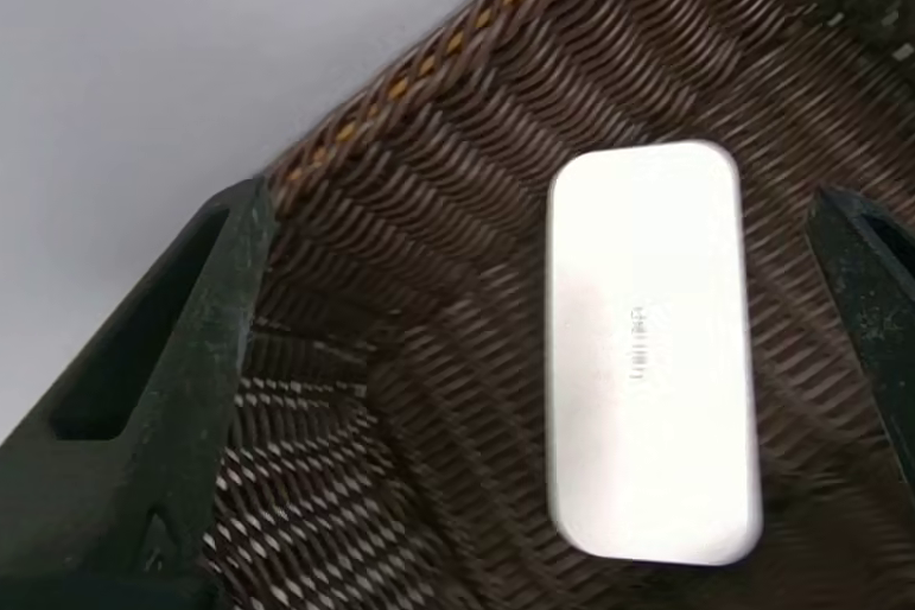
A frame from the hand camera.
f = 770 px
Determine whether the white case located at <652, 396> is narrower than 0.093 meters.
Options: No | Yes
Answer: Yes
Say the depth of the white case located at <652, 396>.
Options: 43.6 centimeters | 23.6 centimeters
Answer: 23.6 centimeters
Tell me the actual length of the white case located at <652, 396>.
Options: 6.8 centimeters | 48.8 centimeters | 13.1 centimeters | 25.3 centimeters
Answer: 13.1 centimeters
